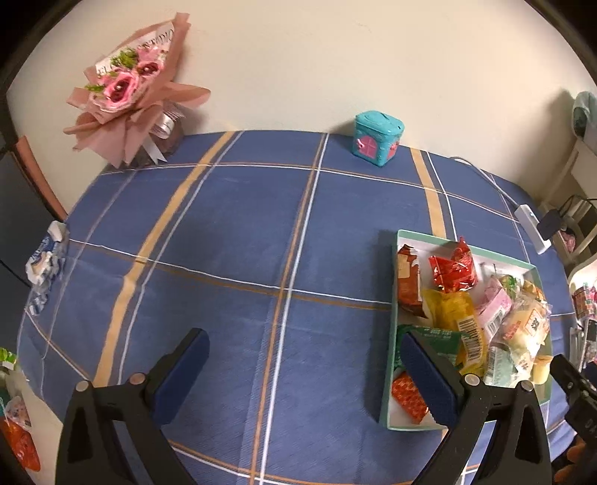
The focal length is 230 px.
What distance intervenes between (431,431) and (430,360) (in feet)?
0.634

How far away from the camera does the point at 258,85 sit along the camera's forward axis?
37.7 centimetres

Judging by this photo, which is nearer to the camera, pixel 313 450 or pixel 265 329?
pixel 313 450

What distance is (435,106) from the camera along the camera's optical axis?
34.1cm

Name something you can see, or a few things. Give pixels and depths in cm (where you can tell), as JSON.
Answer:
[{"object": "pink bouquet", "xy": [131, 93]}, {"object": "teal house-shaped box", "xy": [377, 140], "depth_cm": 34.6}]

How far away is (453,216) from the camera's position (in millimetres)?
323

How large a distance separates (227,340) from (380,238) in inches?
9.10

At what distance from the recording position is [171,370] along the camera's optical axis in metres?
0.068

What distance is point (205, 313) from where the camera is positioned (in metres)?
0.246

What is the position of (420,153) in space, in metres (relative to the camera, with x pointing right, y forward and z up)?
(0.268, 0.427, 0.247)

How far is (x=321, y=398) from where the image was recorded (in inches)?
7.85

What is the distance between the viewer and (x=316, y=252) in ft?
0.945

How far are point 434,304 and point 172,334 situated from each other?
293 millimetres

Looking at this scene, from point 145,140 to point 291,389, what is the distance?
0.510m

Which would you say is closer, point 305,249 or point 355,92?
point 305,249

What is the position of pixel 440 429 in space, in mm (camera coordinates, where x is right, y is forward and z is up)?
(153, 167, -185)

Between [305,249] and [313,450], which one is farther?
[305,249]

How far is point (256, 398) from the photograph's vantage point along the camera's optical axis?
19.9cm
